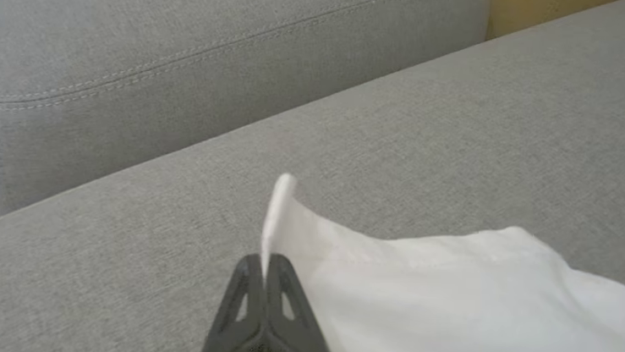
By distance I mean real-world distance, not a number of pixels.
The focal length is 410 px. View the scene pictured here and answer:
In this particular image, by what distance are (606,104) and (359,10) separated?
0.219 meters

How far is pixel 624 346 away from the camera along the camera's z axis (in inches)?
6.14

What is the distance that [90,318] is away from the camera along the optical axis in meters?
0.146

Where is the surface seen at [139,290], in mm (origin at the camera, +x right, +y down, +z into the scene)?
(-70, 46, 156)

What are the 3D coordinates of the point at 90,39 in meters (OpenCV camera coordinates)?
(-0.167, -0.103, 0.305)

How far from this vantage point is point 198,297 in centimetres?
15.5

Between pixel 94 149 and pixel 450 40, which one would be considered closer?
pixel 94 149

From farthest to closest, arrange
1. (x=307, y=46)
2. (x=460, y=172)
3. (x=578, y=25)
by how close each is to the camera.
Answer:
(x=307, y=46), (x=578, y=25), (x=460, y=172)

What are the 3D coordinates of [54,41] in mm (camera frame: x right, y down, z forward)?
(-192, -101, 299)

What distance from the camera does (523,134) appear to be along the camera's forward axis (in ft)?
0.764

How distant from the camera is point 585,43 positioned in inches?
11.99

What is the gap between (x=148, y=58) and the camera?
1.036ft

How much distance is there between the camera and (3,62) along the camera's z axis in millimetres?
291

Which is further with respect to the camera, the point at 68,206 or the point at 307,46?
the point at 307,46

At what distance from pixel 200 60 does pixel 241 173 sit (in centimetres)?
16.9

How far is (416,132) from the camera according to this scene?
22.9cm

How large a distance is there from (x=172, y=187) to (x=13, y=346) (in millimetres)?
94

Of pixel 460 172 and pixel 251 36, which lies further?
pixel 251 36

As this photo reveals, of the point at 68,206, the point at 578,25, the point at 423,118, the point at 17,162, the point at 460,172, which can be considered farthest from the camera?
the point at 578,25

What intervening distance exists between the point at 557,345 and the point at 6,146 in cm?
35.8

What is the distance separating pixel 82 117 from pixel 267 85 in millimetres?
153

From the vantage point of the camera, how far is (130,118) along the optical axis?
314 millimetres
